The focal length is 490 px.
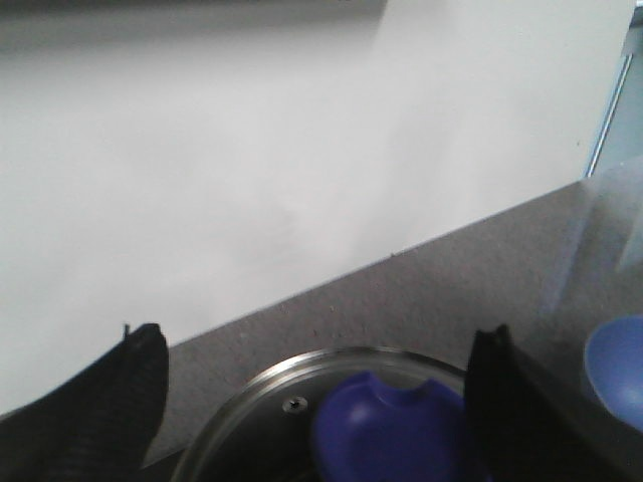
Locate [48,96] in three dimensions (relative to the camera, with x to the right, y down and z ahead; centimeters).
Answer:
(-16.5, -7.5, 30.2)

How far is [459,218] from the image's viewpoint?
2.052ft

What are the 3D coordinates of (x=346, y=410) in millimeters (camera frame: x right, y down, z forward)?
(9, 67, 176)

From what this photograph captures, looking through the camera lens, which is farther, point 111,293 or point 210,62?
point 111,293

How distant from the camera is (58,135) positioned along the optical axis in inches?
12.45

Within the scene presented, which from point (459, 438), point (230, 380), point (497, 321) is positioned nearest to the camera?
point (459, 438)

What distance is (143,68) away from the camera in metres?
0.33

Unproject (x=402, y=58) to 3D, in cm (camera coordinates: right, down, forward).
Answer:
(7.2, -14.6, 44.8)

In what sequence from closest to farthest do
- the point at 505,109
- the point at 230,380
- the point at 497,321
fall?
the point at 230,380 → the point at 497,321 → the point at 505,109

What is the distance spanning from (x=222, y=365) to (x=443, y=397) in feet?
0.95

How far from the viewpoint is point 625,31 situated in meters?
0.63

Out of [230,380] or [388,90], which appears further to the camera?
[388,90]

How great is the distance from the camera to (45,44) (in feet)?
0.95

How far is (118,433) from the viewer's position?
7.9 cm

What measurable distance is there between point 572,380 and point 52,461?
1.514 feet

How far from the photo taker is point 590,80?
63.7 cm

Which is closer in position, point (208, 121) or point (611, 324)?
point (208, 121)

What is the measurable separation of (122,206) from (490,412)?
32.9cm

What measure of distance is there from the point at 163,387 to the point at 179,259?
331 millimetres

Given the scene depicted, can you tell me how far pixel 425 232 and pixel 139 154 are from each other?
36.2 centimetres

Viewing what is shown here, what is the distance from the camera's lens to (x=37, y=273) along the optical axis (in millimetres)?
353

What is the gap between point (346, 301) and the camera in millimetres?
508

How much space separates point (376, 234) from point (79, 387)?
1.567 feet
